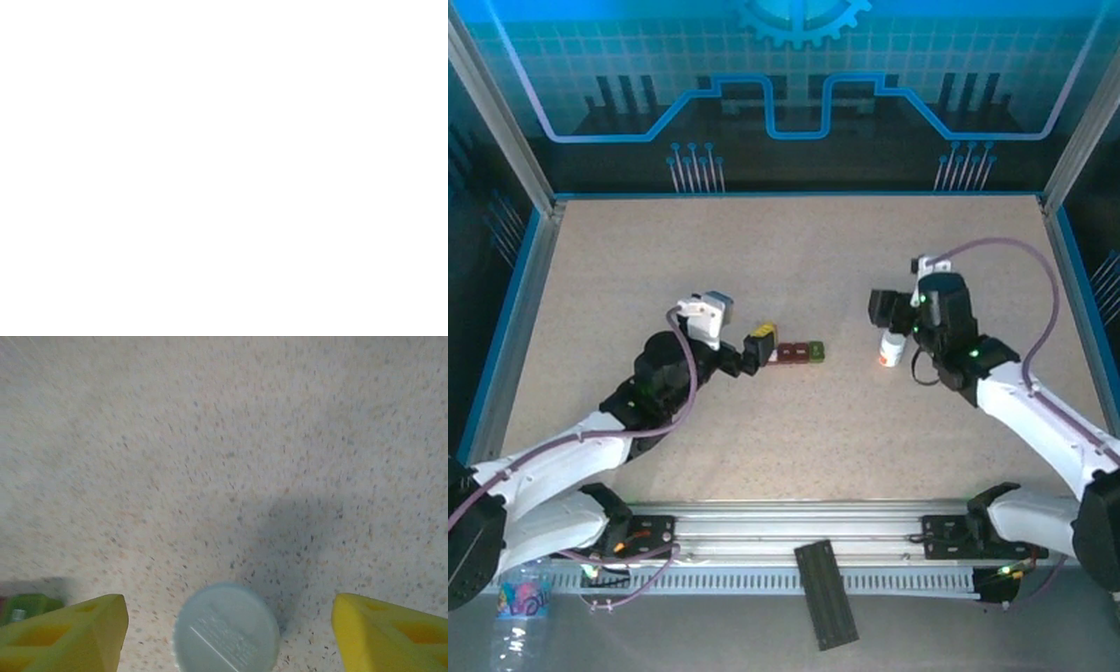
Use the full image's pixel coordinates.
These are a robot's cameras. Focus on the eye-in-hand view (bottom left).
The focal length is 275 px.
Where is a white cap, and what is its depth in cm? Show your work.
Position in the image: (226, 630)
Opposite edges: (174, 627), (278, 627)
Apparent size = 278 - 174 = 104 px
Actual size ~ 3.9 cm
Distance from the camera = focal length * actual size / apparent size = 275 * 3.9 / 104 = 10.3 cm
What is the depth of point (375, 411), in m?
0.240
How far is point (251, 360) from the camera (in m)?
0.291
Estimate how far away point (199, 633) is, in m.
0.103
